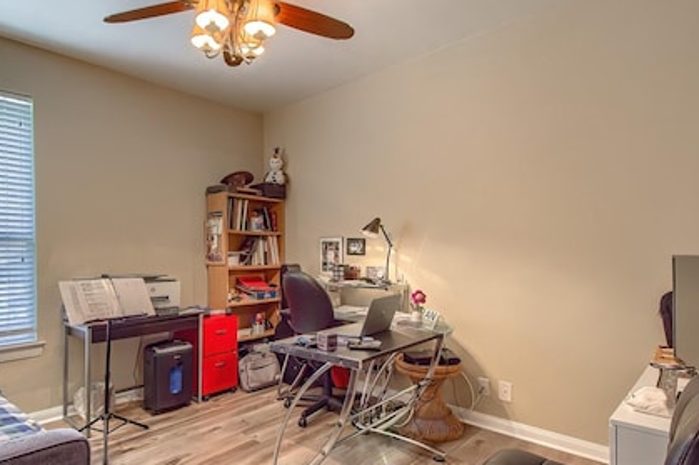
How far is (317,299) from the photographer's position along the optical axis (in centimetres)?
285

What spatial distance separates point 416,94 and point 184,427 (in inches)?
113

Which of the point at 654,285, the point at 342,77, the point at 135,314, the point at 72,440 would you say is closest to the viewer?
the point at 72,440

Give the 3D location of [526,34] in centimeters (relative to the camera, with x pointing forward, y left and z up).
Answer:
(294, -107, 123)

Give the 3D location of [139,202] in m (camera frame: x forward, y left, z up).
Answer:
(3.45, 1.72, 0.24)

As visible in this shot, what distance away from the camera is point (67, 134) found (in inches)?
118

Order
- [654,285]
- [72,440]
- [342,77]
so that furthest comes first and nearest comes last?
[342,77] > [654,285] > [72,440]

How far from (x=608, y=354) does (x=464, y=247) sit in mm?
983

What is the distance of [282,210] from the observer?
14.4 feet

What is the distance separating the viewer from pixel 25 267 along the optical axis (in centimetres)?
282

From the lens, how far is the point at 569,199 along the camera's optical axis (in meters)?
2.81

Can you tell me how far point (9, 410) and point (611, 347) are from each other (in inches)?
124

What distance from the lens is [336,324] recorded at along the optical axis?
10.5 feet

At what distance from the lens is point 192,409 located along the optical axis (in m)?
3.23

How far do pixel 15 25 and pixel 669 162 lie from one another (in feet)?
12.4

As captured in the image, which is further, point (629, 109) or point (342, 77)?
point (342, 77)

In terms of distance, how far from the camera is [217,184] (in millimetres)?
4046

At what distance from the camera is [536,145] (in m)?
2.92

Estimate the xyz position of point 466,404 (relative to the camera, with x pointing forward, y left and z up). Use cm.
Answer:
(324, -76, -116)

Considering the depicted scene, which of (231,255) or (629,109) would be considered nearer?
(629,109)

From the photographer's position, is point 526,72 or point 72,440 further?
point 526,72

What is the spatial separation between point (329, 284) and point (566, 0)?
246cm

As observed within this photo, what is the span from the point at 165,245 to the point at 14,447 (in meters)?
2.54
